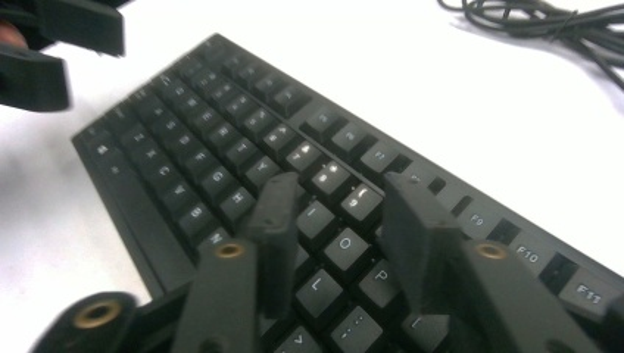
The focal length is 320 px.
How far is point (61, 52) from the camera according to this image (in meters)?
0.320

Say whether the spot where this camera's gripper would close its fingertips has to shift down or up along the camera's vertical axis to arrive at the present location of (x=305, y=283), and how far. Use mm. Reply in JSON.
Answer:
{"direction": "down", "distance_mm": 34}

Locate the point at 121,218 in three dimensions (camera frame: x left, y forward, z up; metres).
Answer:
(0.100, 0.167, -0.022)

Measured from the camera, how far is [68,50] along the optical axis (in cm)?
31.9

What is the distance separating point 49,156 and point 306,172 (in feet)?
0.675

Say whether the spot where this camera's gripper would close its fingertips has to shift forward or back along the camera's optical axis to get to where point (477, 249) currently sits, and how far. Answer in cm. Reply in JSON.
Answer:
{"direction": "back", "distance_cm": 4.6}

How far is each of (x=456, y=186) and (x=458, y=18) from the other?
0.502ft

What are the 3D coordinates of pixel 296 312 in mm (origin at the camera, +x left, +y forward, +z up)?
(6, 121, -52)

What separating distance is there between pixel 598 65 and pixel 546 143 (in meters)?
0.063

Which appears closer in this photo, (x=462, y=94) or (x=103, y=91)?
(x=462, y=94)

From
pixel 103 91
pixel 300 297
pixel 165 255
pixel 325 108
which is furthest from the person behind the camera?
pixel 103 91

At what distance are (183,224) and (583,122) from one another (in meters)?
0.201

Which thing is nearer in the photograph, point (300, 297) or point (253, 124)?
point (300, 297)

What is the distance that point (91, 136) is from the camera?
206 mm

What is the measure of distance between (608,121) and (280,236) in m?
0.177

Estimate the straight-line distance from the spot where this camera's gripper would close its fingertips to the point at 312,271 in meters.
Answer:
0.034

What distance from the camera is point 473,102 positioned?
17.9cm

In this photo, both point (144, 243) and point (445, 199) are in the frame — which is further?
point (144, 243)

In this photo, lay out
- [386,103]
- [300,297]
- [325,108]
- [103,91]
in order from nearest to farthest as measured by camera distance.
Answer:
[300,297] < [325,108] < [386,103] < [103,91]

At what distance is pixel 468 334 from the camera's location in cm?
6.1

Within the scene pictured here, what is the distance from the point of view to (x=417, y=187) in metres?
0.088

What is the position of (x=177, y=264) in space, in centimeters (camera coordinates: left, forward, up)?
(5.9, 14.1, -3.9)

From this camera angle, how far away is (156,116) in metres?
0.199

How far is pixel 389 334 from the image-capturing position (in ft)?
0.353

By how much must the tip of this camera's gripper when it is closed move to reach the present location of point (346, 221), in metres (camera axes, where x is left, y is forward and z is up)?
(-0.006, 0.022, -0.012)

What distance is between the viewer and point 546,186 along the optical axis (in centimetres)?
14.4
